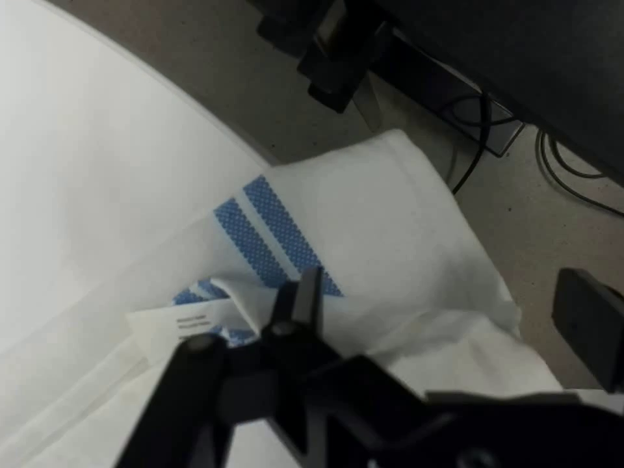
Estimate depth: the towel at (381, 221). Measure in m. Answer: Approx. 0.197 meters.
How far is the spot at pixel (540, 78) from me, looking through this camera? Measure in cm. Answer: Approx. 17.2 centimeters.
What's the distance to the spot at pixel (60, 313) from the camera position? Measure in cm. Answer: Approx. 22.2 centimeters.
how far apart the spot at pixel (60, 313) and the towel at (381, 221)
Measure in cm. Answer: Approx. 14.9 centimeters.
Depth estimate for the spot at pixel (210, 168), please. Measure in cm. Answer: Approx. 20.3 centimeters.
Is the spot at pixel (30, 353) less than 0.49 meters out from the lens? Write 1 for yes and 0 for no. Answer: 1
